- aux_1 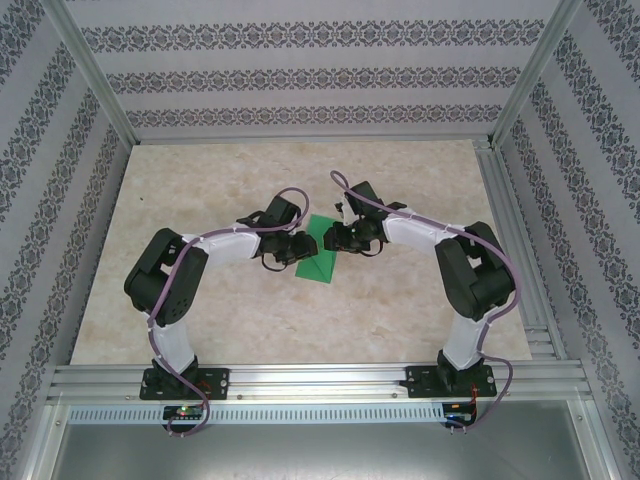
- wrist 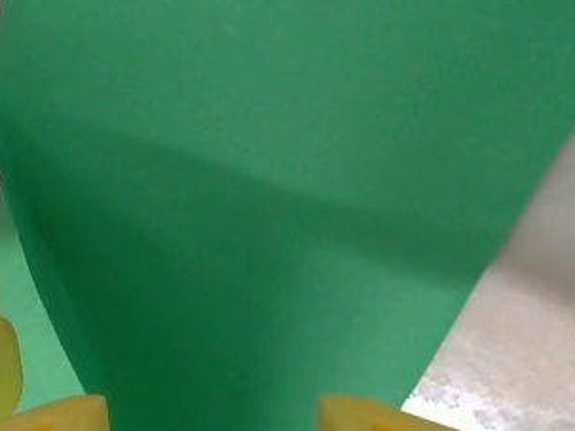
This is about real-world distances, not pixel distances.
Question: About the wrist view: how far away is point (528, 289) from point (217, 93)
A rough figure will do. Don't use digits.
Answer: Six centimetres.

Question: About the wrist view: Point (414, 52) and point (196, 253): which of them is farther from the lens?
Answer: Point (196, 253).

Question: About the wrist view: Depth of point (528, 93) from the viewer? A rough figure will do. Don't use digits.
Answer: Eleven centimetres.

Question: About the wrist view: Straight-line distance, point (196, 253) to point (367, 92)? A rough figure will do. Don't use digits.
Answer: Four centimetres.

